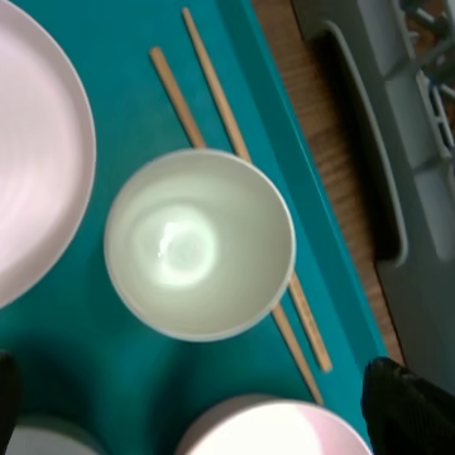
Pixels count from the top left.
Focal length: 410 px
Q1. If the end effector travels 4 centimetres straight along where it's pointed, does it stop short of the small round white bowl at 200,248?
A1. Yes

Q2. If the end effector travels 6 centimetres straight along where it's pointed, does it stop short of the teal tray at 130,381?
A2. Yes

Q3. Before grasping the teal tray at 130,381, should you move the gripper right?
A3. No

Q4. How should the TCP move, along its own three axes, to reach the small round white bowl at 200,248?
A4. Right: 0.3 centimetres, down: 2.3 centimetres, forward: 10.2 centimetres

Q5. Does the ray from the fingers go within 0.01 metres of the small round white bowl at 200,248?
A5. No

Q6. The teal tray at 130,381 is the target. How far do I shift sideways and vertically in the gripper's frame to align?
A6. Left: 3.8 centimetres, down: 11.5 centimetres

